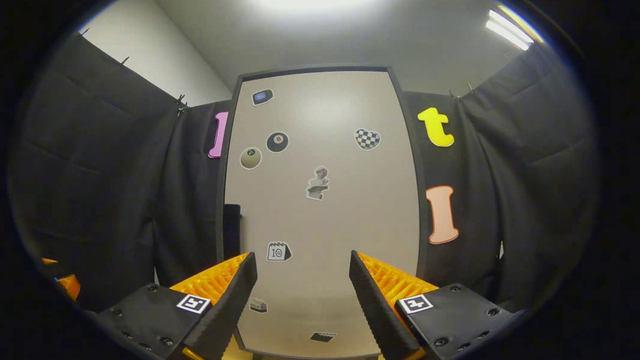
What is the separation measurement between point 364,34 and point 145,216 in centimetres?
248.7

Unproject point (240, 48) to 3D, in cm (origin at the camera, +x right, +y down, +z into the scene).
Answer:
(-86.0, -169.3, 157.1)

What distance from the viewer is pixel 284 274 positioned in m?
0.301

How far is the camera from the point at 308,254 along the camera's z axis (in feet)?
1.002

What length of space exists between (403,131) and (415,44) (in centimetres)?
204.9

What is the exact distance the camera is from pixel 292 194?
32.9cm

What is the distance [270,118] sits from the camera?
365 mm

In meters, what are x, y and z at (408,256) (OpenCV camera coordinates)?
(0.155, 0.151, 0.286)

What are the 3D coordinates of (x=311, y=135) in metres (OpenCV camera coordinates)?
(-0.015, -0.093, 0.348)

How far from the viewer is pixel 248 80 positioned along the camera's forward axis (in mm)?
398

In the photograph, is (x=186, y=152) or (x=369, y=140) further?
(x=186, y=152)

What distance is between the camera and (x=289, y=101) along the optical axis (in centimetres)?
37.1

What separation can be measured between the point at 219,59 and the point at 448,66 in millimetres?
2781

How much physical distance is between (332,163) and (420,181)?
0.534ft

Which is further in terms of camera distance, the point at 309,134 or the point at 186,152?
the point at 186,152

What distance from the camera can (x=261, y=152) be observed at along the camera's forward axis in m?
0.350

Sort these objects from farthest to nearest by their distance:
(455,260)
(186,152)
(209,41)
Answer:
(209,41) > (186,152) > (455,260)

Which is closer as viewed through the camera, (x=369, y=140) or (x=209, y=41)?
(x=369, y=140)

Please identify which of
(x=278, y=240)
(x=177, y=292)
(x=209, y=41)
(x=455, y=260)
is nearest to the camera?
(x=177, y=292)

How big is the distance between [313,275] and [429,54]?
246.8 centimetres

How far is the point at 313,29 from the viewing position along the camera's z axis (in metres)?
1.368

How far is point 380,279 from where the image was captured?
0.104 metres

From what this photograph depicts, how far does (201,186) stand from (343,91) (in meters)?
0.837
